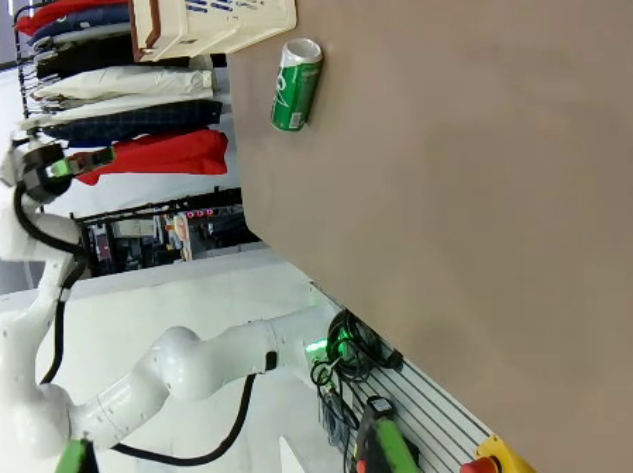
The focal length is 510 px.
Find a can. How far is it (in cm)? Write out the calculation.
Position in the image: (302, 54)
Endpoints: (276, 81), (315, 88)
Size in the image = sqrt((315 - 276)**2 + (88 - 81)**2) = 40 px
True size ~ 5.3 cm
Depth = focal length * true size / size in the image = 510 * 5.3 / 40 = 67.6 cm
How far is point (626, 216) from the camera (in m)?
0.252
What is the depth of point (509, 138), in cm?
34.2
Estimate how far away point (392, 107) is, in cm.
49.4
